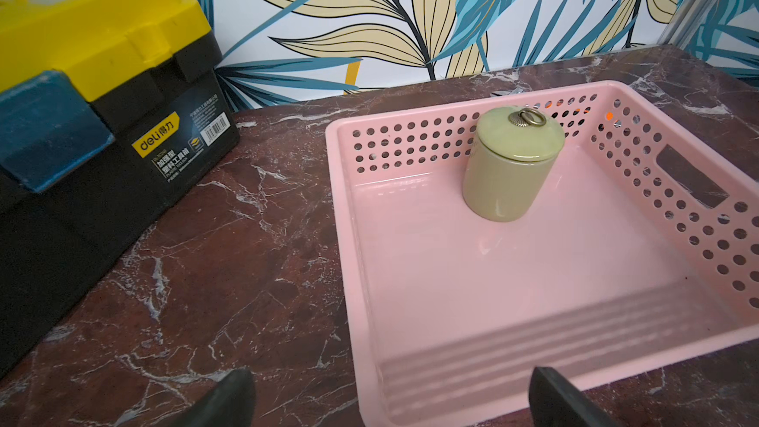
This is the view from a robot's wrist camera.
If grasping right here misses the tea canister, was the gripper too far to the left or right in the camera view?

Left.

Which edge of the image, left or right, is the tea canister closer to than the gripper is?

Right.

